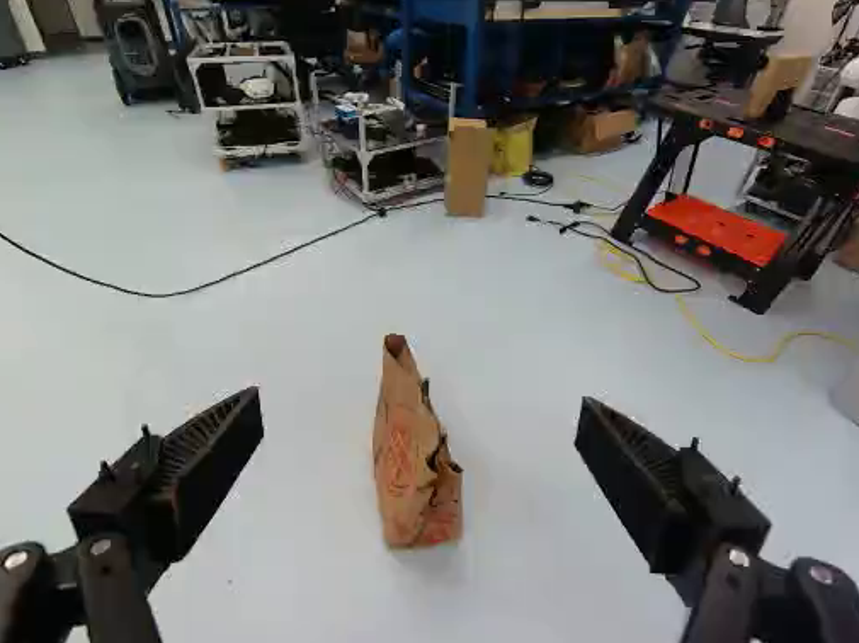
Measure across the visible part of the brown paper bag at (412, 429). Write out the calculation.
Physical span ≈ 45.7 cm
Opposite edges: (402, 336), (426, 546)
Span in pixels = √((426 - 402)² + (546 - 336)²) = 211 px
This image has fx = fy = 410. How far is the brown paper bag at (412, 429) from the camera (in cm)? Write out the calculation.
Distance = focal length · physical span / span in pixels = 410 · 45.7 / 211 = 88.8 cm
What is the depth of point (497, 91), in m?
2.236
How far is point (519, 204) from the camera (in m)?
2.216
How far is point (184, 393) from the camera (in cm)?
123.8
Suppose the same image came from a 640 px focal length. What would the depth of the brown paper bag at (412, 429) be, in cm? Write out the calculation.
Distance = focal length · physical span / span in pixels = 640 · 45.7 / 211 = 138.6 cm
